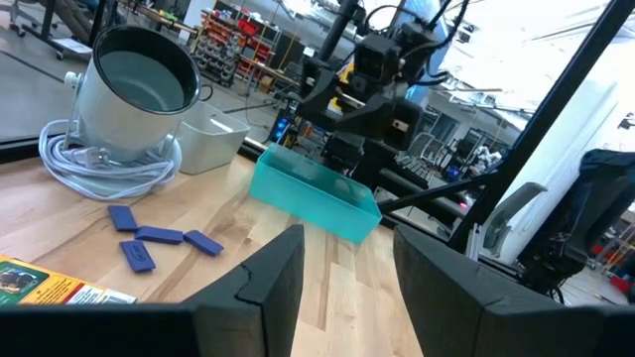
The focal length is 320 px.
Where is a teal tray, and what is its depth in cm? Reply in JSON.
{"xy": [296, 184], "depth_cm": 55.7}
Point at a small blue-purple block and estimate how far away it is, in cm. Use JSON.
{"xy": [149, 233], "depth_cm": 32.6}
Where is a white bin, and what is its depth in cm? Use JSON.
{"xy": [201, 135], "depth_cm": 51.7}
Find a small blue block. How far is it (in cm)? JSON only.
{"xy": [194, 237], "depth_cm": 35.6}
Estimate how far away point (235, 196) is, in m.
0.54
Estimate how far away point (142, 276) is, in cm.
28.2
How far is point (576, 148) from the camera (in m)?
3.04
